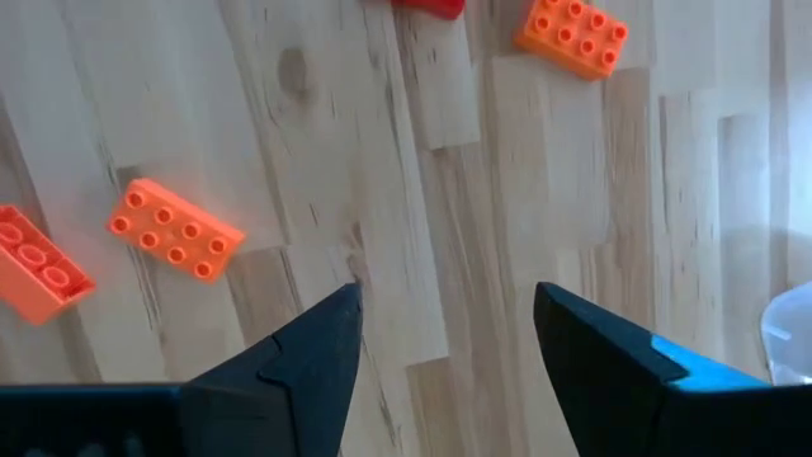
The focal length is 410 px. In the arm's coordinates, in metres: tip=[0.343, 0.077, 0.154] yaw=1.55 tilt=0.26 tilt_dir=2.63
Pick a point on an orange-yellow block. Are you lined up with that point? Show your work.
Orange-yellow block: at (43, 281)
Where the gripper would land: (399, 225)
Error right in the picture ~ -0.190 m
Error up in the picture ~ -0.023 m
Picture right, in the arm's axes = (cos(yaw), sin(yaw)) = (cos(1.55), sin(1.55)) = (0.021, 1.000)
Picture up, in the arm's axes = (-sin(yaw), cos(yaw)) = (-1.000, 0.021)
Move = error right * picture right + error up * picture up = -0.190 * (0.021, 1.000) + (-0.023) * (-1.000, 0.021) = (0.019, -0.190) m
New position = tip + move = (0.343, 0.077) + (0.019, -0.190) = (0.362, -0.113) m
Length of the move = sqrt(0.019**2 + (-0.190)**2) = 0.191 m
Lined up (within 0.02 m)? 0.191 >= 0.02, so no
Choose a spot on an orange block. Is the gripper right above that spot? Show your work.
Orange block: at (571, 32)
Where the gripper would land: (399, 225)
Error right in the picture ~ 0.101 m
Error up in the picture ~ 0.118 m
Picture right, in the arm's axes = (cos(yaw), sin(yaw)) = (cos(1.55), sin(1.55)) = (0.021, 1.000)
Picture up, in the arm's axes = (-sin(yaw), cos(yaw)) = (-1.000, 0.021)
Move = error right * picture right + error up * picture up = 0.101 * (0.021, 1.000) + 0.118 * (-1.000, 0.021) = (-0.116, 0.103) m
New position = tip + move = (0.343, 0.077) + (-0.116, 0.103) = (0.227, 0.180) m
Length of the move = sqrt((-0.116)**2 + 0.103**2) = 0.155 m
Lined up (within 0.02 m)? 0.155 >= 0.02, so no
